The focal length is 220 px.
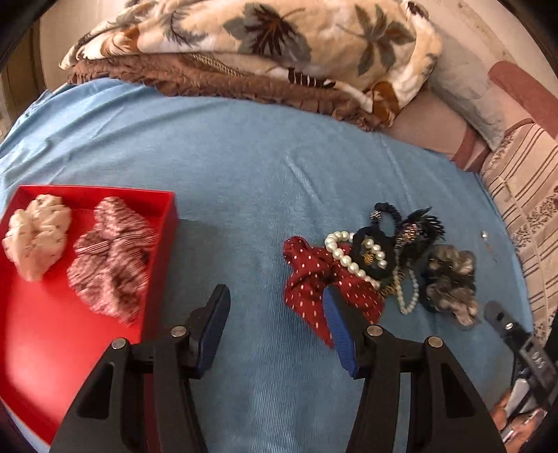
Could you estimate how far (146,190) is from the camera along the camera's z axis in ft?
0.47

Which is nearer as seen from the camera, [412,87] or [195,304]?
[195,304]

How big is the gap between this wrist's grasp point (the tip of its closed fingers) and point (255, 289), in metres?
0.04

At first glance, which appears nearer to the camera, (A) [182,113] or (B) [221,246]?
(B) [221,246]

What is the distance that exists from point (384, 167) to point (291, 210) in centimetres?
19.7

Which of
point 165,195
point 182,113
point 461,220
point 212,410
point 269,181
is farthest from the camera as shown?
point 461,220

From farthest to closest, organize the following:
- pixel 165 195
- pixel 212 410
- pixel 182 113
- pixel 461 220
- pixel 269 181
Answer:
pixel 461 220, pixel 182 113, pixel 269 181, pixel 165 195, pixel 212 410

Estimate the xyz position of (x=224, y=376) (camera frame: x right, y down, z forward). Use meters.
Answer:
(-0.037, 0.100, 0.122)

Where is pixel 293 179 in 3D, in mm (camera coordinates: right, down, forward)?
(18, -60, 233)

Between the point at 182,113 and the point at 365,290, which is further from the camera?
the point at 182,113

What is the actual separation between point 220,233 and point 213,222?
0.01 meters

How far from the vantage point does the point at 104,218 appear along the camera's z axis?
0.12 meters

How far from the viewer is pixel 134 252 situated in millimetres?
122

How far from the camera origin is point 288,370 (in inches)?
5.29

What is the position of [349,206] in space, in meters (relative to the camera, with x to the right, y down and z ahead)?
(0.081, -0.030, 0.232)

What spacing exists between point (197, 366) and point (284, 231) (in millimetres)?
148

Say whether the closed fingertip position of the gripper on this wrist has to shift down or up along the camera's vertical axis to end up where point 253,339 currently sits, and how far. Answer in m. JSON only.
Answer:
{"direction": "down", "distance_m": 0.042}

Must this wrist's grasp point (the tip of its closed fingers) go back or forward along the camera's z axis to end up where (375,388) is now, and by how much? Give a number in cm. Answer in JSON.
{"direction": "back", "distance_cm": 8.5}

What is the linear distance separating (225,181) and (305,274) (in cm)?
12.7

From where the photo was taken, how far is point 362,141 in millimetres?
326

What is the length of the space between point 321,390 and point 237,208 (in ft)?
0.57

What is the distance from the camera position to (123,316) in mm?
99

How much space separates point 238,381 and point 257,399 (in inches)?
0.79

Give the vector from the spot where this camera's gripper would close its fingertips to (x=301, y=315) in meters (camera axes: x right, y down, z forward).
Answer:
(0.016, 0.019, 0.002)

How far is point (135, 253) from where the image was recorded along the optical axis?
12.2 cm

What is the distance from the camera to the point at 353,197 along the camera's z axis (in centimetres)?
24.1

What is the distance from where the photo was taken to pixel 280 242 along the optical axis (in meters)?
0.19
